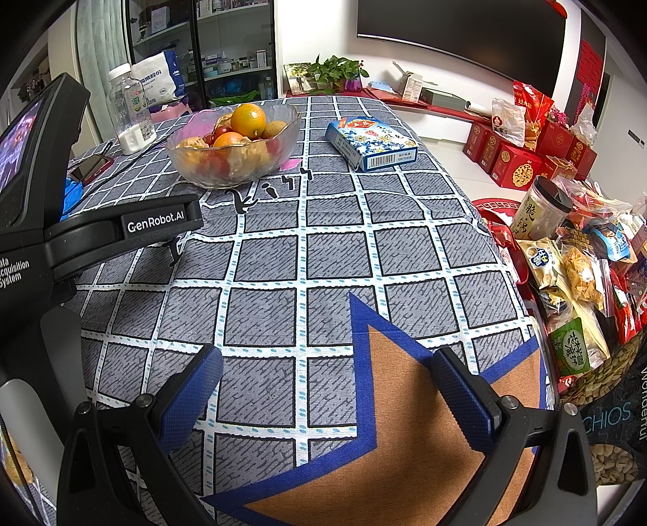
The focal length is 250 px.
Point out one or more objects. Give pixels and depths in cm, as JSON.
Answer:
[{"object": "blue box", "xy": [370, 142], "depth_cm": 20.2}]

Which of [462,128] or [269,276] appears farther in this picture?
[462,128]

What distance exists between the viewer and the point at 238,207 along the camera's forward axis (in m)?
0.172

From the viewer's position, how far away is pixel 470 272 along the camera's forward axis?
13.0cm

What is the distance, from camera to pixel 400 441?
0.081m

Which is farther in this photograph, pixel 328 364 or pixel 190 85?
pixel 190 85

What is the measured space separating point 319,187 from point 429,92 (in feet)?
5.552

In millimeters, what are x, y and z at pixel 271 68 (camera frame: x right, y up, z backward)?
(-375, 1270, -1175)

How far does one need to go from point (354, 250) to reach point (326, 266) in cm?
2.0

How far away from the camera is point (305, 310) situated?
121mm

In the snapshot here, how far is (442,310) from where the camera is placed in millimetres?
118

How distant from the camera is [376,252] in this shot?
144 mm

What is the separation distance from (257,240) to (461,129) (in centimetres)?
187.7

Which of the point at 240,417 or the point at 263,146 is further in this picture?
the point at 263,146

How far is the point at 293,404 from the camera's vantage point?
0.093m

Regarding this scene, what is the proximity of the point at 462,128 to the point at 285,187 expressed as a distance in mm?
1821

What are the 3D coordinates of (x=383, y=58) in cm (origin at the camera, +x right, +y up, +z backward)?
(38.5, 144.4, -122.2)

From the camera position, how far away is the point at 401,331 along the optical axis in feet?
0.371
